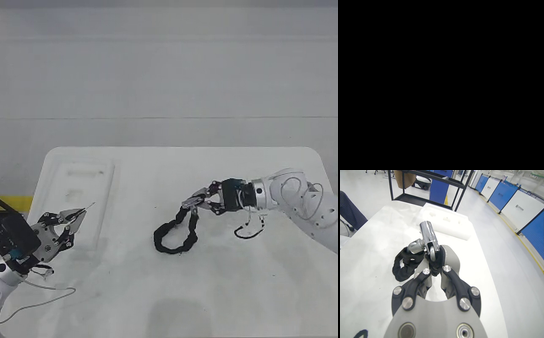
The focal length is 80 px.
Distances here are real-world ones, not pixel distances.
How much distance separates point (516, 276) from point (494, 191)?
4011 mm

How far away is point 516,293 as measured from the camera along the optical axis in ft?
3.326

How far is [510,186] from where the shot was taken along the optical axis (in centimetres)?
252.9

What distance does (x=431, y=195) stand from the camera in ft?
5.413

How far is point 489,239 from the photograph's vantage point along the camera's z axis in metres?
1.690

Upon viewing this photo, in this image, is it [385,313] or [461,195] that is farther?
[461,195]

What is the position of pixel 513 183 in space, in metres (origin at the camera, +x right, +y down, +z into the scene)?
(3.043, -2.710, 2.554)

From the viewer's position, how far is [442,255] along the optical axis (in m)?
0.098

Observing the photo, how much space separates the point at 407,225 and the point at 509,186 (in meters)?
4.429

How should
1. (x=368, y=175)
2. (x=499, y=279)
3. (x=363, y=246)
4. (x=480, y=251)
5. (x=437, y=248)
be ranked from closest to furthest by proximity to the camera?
(x=437, y=248) → (x=363, y=246) → (x=480, y=251) → (x=499, y=279) → (x=368, y=175)

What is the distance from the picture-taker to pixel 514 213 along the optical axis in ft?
8.163

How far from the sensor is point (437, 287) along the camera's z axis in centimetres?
24.6

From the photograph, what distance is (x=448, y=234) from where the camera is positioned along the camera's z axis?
41.7 centimetres

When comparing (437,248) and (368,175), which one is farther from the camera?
(368,175)

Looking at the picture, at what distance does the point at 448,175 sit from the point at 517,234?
282.9cm

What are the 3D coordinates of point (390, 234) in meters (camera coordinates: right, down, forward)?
(-0.207, -0.073, 0.328)

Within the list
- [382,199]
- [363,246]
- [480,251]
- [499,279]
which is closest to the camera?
[363,246]

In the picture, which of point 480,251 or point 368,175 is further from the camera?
point 368,175

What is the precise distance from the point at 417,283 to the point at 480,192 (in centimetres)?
588.7

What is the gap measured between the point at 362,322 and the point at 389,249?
21.8cm

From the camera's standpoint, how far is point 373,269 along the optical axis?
233mm

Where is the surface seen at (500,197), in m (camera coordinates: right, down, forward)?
(2.688, -2.304, 2.963)

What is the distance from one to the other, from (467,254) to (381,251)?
358 mm
